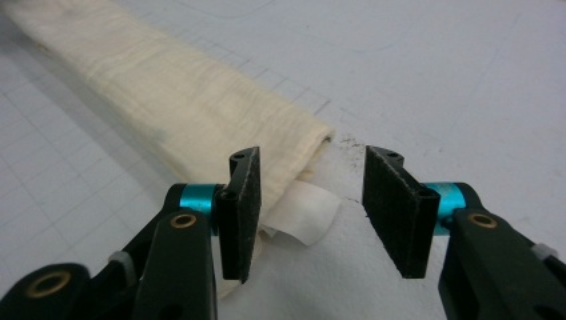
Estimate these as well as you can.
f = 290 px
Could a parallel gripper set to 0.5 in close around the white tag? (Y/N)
N

